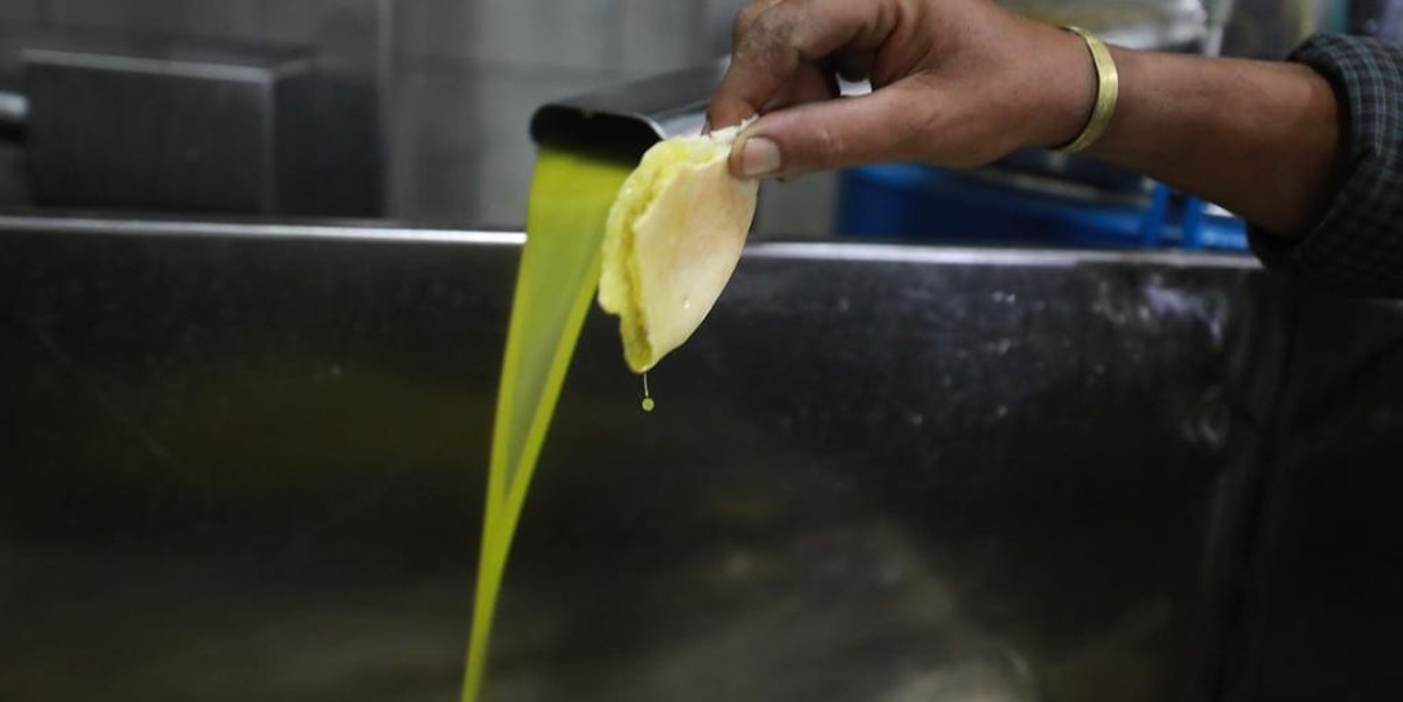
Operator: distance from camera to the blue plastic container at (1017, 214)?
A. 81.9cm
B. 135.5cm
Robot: B
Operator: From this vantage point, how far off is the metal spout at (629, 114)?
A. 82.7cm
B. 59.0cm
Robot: A
